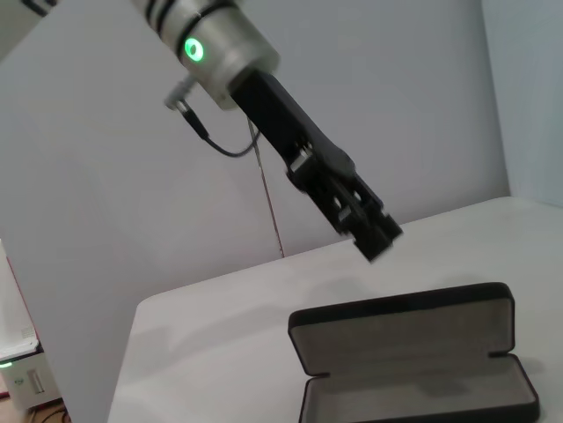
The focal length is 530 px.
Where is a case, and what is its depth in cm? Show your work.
Position in the image: (423, 357)
Edges: (313, 377), (507, 352)
Apparent size = √((507 − 313)² + (377 − 352)²) = 196 px
Actual size ≈ 15.2 cm
Depth = focal length × actual size / apparent size = 530 × 15.2 / 196 = 41.1 cm
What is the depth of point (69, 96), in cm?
72.1
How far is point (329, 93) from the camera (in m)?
0.769
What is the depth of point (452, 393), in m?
0.391
